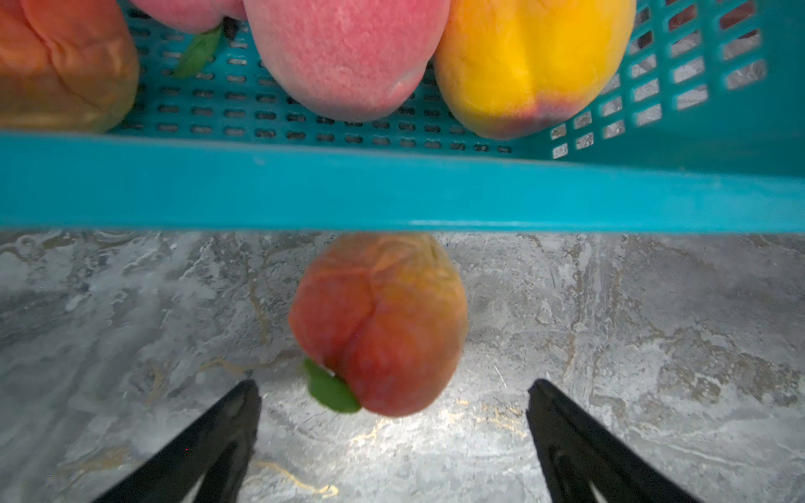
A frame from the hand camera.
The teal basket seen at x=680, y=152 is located 137 millimeters from the end effector's fingertips.
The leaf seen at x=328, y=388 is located 24 millimeters from the end effector's fingertips.
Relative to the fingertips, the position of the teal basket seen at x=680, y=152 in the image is higher.
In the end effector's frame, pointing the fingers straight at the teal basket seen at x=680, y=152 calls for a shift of 110 millimeters to the right and 67 millimeters up.
